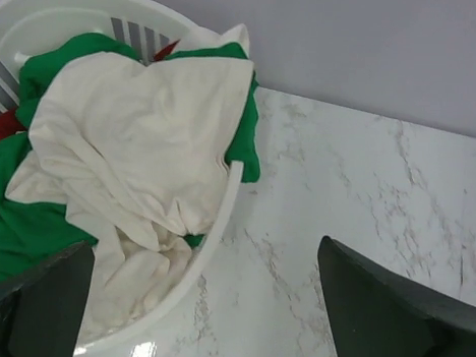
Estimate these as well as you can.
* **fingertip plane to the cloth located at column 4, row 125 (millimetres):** 306
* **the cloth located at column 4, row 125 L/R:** left
